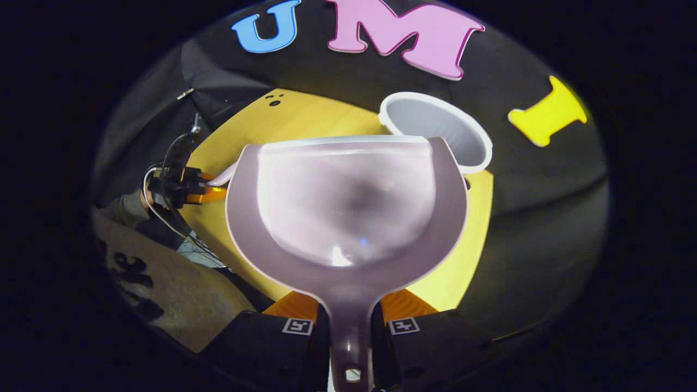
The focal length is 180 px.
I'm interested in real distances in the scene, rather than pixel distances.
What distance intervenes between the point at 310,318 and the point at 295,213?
0.113 m

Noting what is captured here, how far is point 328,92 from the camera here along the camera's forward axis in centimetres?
56.3

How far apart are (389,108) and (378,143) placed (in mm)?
182

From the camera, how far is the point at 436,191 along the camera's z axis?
160 millimetres

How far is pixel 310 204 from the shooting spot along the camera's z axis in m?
0.168

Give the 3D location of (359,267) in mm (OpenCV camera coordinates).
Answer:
(9, 68, 145)

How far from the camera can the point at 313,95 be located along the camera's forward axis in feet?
2.062

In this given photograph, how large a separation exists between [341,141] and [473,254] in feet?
1.628

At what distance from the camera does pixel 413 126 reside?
0.381 metres

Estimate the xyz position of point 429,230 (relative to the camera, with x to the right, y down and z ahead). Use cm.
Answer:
(7.4, 3.2, 14.8)

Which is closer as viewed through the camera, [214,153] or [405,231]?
[405,231]

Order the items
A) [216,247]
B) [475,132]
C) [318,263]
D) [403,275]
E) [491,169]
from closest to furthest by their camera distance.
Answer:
[403,275], [318,263], [475,132], [216,247], [491,169]

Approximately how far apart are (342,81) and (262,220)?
1.849ft

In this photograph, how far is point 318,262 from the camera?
0.148 m

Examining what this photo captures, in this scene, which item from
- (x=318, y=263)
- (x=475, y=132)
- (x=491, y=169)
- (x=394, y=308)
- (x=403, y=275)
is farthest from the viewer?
(x=491, y=169)

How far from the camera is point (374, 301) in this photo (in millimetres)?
95

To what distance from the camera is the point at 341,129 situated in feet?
1.823

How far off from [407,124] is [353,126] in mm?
243

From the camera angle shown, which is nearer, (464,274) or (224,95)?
(464,274)

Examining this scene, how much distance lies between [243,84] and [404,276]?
40.94 inches

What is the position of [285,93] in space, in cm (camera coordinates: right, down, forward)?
(-30.2, -57.1, 63.9)

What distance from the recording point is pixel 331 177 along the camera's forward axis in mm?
171
